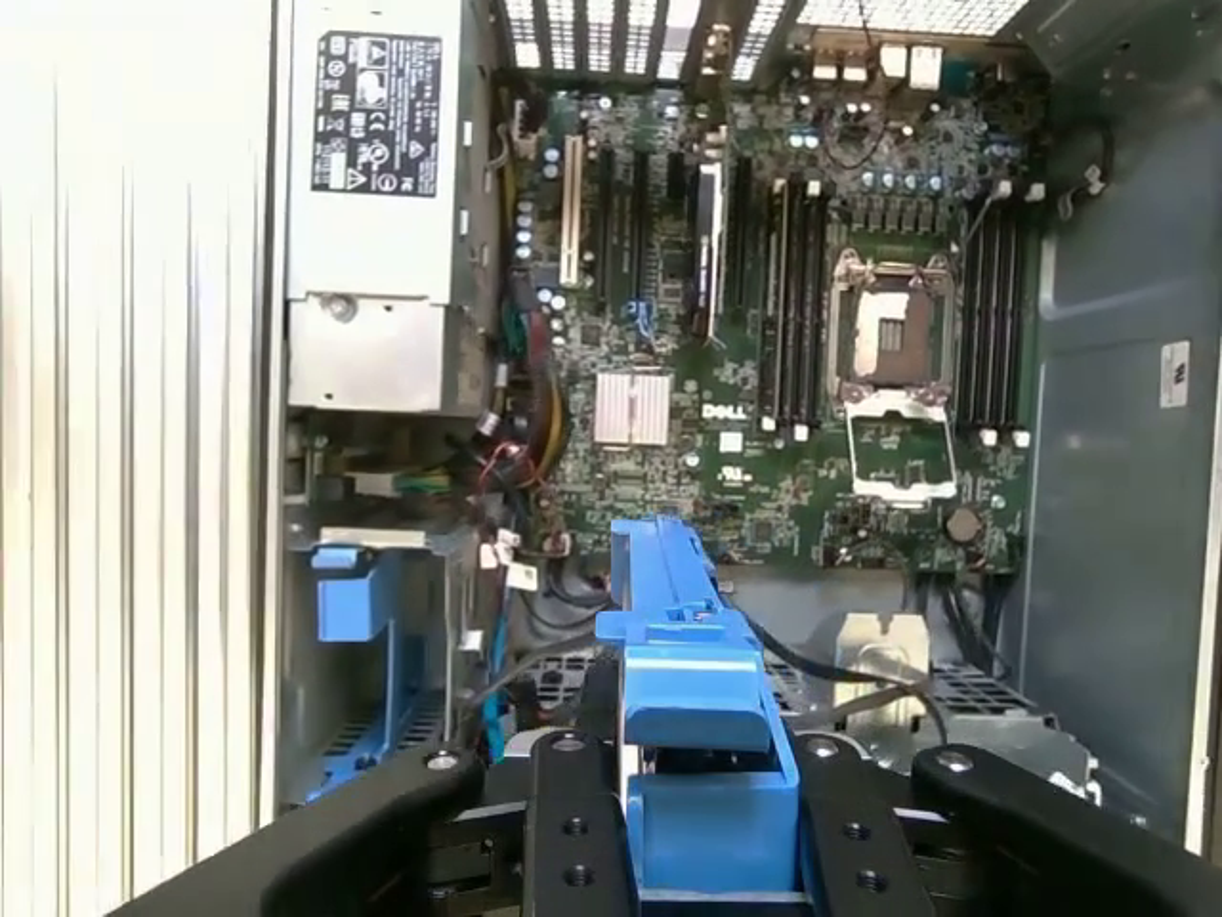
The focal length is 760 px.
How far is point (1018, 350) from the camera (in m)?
0.467
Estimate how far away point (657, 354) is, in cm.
46.2
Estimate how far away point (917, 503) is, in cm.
46.7
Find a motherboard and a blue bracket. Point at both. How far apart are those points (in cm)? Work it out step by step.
Motherboard: pixel (783, 277), depth ≈ 45.9 cm
Blue bracket: pixel (711, 830), depth ≈ 10.0 cm
Gap across the image ≈ 18.8 cm
Depth gap = 45.9 - 10.0 = 35.9 cm
Total distance = √(gap across the image² + depth gap²) = √(18.8² + 35.9²) = 40.5 cm
